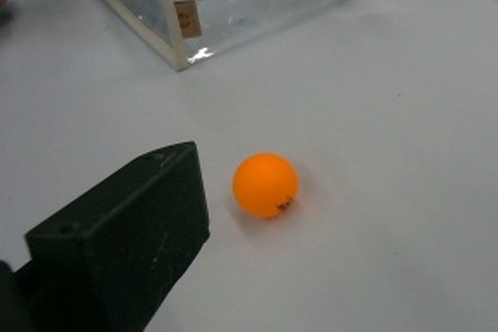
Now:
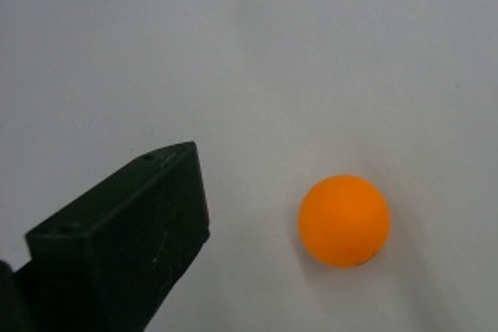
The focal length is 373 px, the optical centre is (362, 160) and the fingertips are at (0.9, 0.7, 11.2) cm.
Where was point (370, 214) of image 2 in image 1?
[282, 172]
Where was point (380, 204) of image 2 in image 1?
[289, 166]
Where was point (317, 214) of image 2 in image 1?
[244, 180]
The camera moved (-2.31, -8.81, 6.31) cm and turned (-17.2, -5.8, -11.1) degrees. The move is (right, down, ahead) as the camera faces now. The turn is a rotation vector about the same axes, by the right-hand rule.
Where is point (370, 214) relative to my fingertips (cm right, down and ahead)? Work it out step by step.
Same point in image 1: (282, 172)
Lens distortion: small
With the camera's turn undone = (282, 172) rotated by (17.2, 5.8, 11.1) degrees = (329, 46)
Shift in y = 46 - 214 = -168 px
Pixels from centre = 46 - 160 = -114 px
Depth = (focal length * move down - pixels from centre * move ahead) / shift = (373 * (-8.81) - (-114) * 6.31) / (-168) = (-3286.13 - (-719.34)) / (-168) = -2566.79 / (-168) = 15.3 cm
Right of the camera = (x - centre x) * depth / focal length = (370 - 362) * 15.3 / 373 = 0.3 cm
Down from the camera = (y - centre y) * depth / focal length = (214 - 160) * 15.3 / 373 = 2.2 cm
Offset = (right, down, depth) - fingertips = (0.3, 2.2, 15.3) - (0.9, 0.7, 11.2) = (-0.6, 1.5, 4.1) cm
Between the fingers? no
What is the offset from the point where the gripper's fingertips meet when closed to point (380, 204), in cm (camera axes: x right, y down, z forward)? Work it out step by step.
Same point in image 1: (289, 166)
Lens distortion: small
With the camera's turn undone = (289, 166) rotated by (17.2, 5.8, 11.1) degrees = (337, 41)
Shift in y = 41 - 204 = -163 px
Pixels from centre = 41 - 160 = -119 px
Depth = (focal length * move down - pixels from centre * move ahead) / shift = (373 * (-8.81) - (-119) * 6.31) / (-163) = (-3286.13 - (-750.89)) / (-163) = -2535.24 / (-163) = 15.6 cm
Right of the camera = (x - centre x) * depth / focal length = (380 - 362) * 15.6 / 373 = 0.8 cm
Down from the camera = (y - centre y) * depth / focal length = (204 - 160) * 15.6 / 373 = 1.8 cm
Offset = (right, down, depth) - fingertips = (0.8, 1.8, 15.6) - (0.9, 0.7, 11.2) = (-0.1, 1.1, 4.4) cm
Between the fingers? no
